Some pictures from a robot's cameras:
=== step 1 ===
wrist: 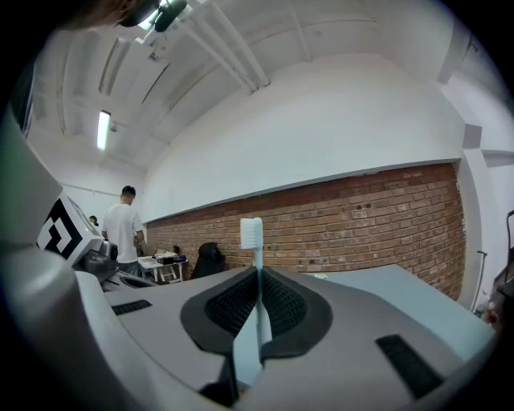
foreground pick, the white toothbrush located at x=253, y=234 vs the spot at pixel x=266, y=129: the white toothbrush located at x=253, y=234
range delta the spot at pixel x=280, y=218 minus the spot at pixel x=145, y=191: -1847 millimeters
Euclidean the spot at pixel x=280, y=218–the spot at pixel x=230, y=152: 858 millimeters
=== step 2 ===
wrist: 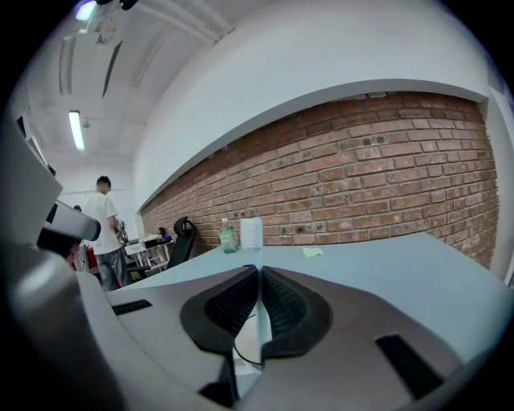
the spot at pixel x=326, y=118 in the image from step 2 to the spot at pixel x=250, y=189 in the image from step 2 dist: 568 millimeters
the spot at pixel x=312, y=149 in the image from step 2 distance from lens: 537 millimeters
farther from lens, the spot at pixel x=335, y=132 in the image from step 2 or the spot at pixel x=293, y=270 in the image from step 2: the spot at pixel x=335, y=132 in the image from step 2
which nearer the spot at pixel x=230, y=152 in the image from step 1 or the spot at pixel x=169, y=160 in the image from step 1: the spot at pixel x=230, y=152 in the image from step 1
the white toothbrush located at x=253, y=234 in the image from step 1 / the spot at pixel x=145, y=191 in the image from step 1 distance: 4379 millimeters
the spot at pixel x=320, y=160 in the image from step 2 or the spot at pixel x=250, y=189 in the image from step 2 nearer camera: the spot at pixel x=320, y=160 in the image from step 2
